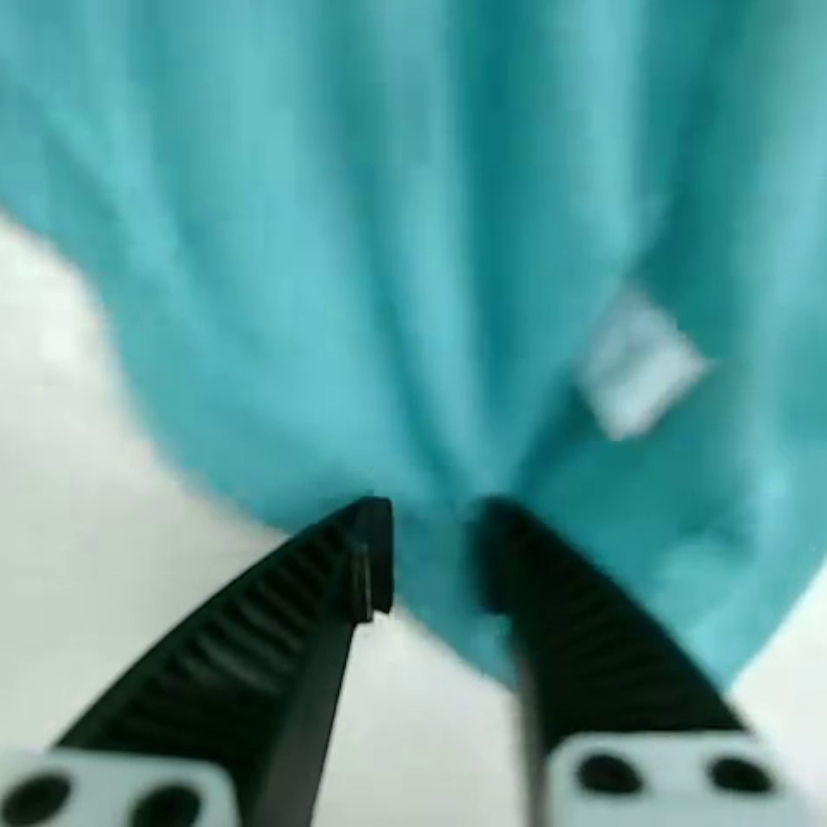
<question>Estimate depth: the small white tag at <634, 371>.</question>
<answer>5.0 in.</answer>
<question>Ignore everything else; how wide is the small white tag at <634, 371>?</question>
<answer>0.8 in.</answer>
